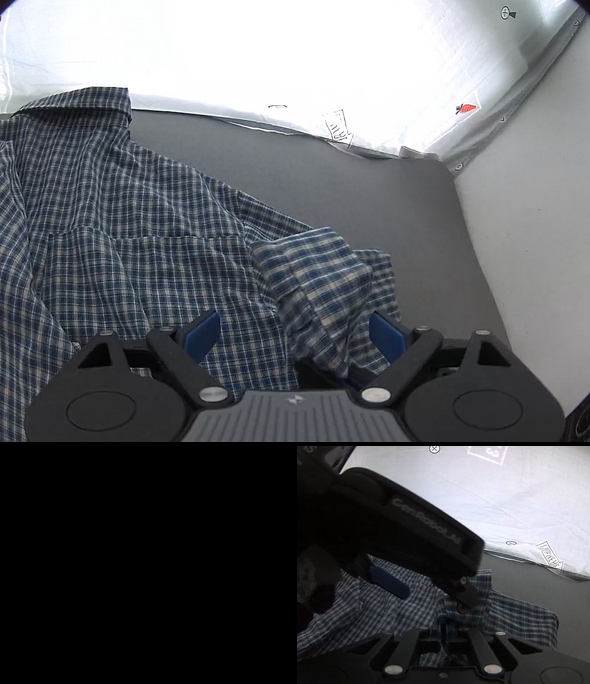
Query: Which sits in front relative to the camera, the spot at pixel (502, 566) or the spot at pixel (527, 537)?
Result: It looks like the spot at pixel (502, 566) is nearer.
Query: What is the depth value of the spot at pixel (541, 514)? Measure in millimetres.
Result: Roughly 358 millimetres.
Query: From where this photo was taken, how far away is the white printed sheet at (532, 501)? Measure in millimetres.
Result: 350 millimetres, roughly.
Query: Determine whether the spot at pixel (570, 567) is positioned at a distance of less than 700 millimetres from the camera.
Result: Yes.
